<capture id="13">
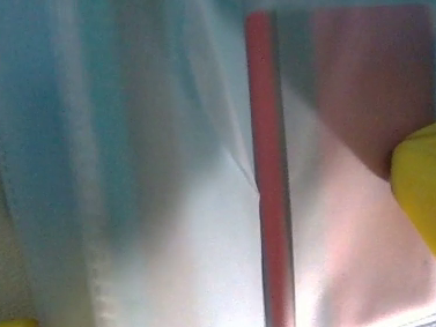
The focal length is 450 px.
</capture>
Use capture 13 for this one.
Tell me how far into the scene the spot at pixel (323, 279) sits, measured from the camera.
11.3 centimetres.
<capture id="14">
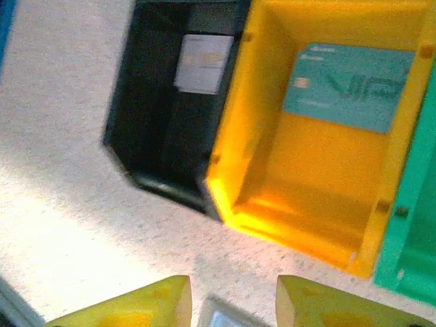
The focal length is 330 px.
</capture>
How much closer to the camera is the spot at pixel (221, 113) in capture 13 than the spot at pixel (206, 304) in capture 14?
23.1 centimetres.
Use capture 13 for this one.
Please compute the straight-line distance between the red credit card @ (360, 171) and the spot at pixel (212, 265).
4.8 centimetres.
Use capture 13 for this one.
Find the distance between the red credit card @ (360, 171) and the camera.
11.3 centimetres.
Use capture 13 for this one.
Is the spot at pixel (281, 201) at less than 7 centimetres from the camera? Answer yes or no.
No.
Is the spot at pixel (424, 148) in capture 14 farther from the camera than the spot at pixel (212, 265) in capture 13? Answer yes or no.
Yes.
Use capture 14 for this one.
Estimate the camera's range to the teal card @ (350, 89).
26.0 centimetres.
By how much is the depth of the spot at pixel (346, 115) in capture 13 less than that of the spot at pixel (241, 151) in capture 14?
14.7 centimetres.
